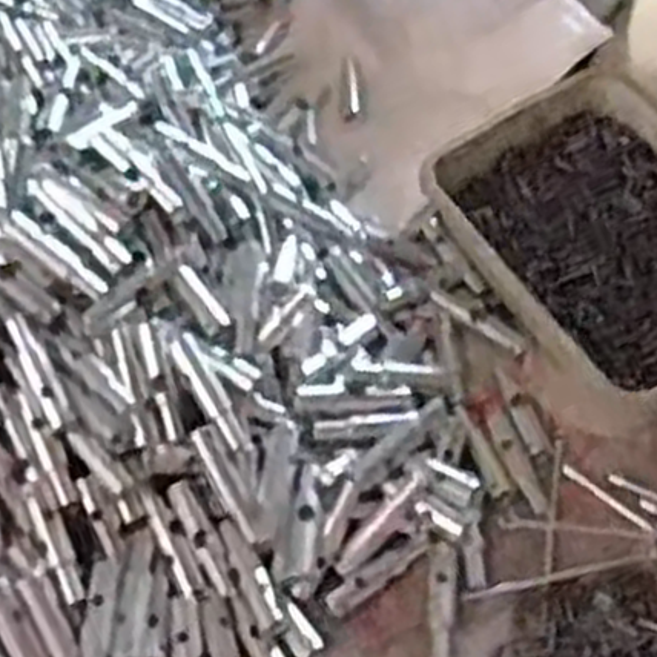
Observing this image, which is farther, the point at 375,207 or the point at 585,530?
the point at 375,207

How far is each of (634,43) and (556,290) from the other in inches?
6.18

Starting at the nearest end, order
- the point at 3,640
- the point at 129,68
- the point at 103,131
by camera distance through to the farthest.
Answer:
the point at 3,640, the point at 103,131, the point at 129,68

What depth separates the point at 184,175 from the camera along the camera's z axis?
52.9 cm

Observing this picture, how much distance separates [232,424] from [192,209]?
104 mm

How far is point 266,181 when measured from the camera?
569 millimetres

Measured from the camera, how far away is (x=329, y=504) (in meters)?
0.484

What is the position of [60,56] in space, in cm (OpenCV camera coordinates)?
(-13.3, -13.6, 58.4)

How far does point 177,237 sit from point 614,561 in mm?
236

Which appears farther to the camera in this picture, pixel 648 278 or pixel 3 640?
pixel 648 278

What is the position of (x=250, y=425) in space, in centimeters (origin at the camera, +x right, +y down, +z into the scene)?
(-3.2, 4.1, 49.9)

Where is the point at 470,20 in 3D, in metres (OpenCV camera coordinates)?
(0.083, -0.181, 0.681)

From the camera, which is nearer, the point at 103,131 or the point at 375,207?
the point at 103,131

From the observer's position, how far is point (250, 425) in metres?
0.499

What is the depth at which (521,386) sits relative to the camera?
54.1 centimetres

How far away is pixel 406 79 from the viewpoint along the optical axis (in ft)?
2.184

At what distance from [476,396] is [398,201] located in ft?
0.413

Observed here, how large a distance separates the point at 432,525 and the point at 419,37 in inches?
12.48

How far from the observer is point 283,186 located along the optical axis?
1.893ft

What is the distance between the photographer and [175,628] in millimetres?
468

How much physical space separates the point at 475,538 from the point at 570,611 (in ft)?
0.156

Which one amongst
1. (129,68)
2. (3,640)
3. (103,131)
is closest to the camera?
(3,640)

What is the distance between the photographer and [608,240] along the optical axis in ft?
1.848
